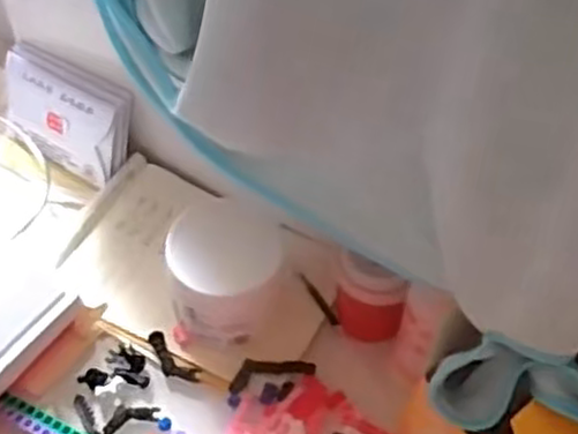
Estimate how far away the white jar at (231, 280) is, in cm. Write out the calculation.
Edge pixels: (221, 199), (221, 345)
Real size ~ 9.9 cm
Size in the image = 345 - 199 = 146 px
Focal length ~ 820 px
Depth = focal length * real size / size in the image = 820 * 9.9 / 146 = 55.6 cm
